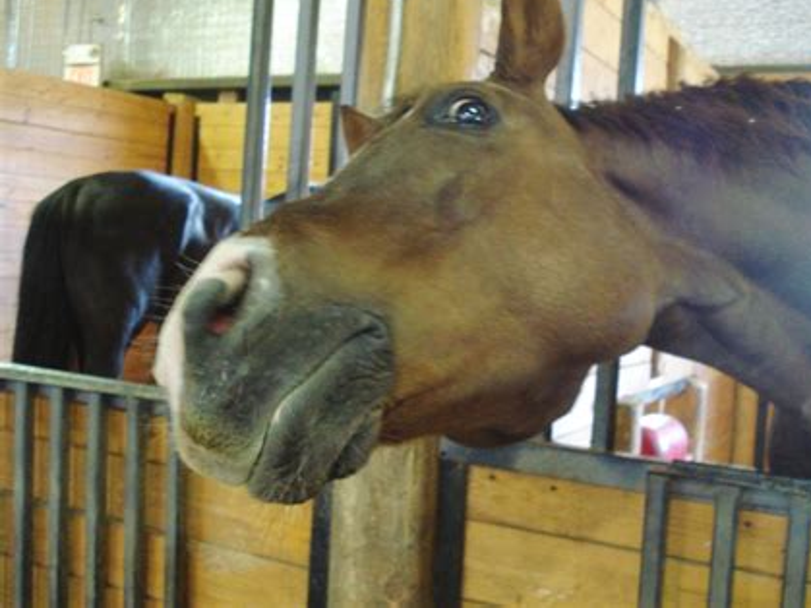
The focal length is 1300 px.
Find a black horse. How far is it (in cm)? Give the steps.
Position in the image: (111, 264)
Edges: (14, 359), (194, 182)
Size in pixels = √((194 - 14)² + (359 - 182)²) = 252 px
Real size ≈ 85.0 cm
Distance from the camera = focal length · real size / size in pixels = 1300 · 85.0 / 252 = 438.5 cm
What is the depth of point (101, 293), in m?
4.346
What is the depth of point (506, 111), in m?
2.015
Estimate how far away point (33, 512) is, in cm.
311.4
